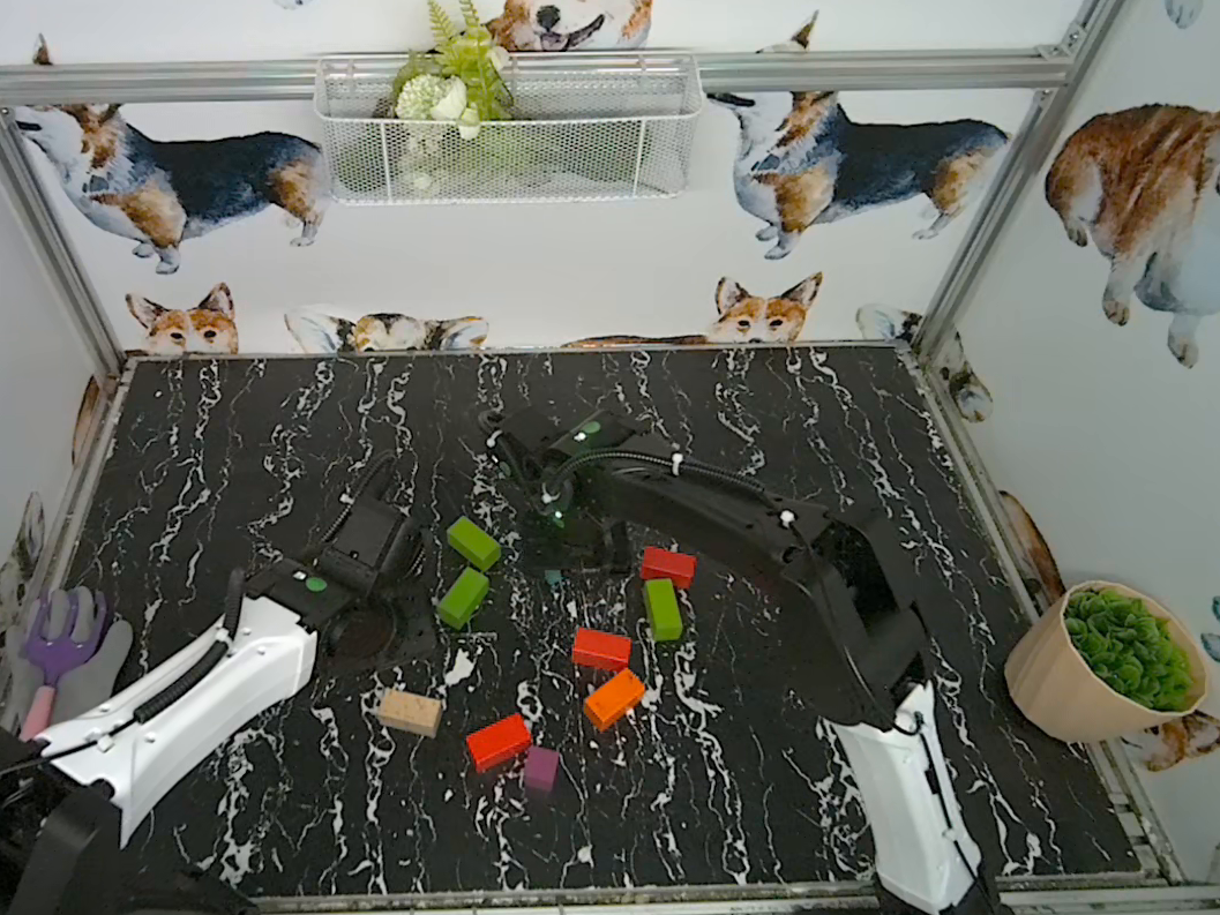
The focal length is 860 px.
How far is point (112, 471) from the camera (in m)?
1.120
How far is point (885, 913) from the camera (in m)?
0.690
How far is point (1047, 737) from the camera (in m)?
0.877
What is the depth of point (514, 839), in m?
0.825
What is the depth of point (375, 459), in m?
1.129
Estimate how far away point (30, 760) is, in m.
0.444
